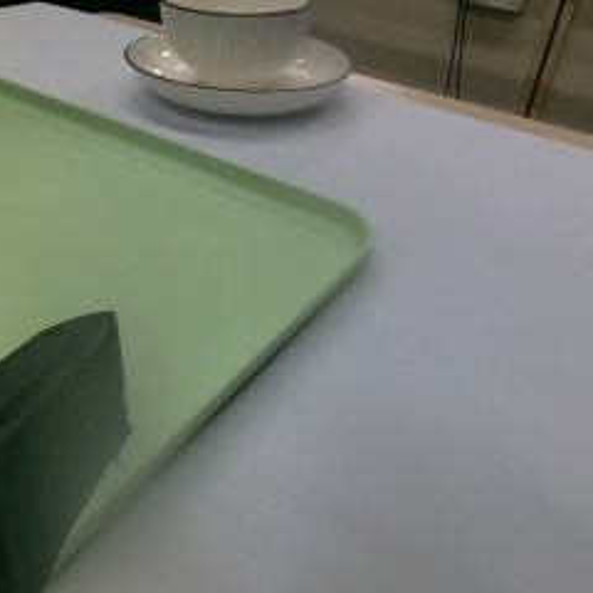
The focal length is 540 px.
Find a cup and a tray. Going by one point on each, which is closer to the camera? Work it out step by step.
Cup: at (235, 38), depth ≈ 37.4 cm
Tray: at (8, 216), depth ≈ 26.9 cm
Depths: 26.9 < 37.4
Closer: tray
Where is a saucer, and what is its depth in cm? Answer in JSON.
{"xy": [332, 65], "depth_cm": 44.6}
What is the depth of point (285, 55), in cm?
39.9
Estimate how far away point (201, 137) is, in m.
0.374
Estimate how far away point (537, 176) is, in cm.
36.8
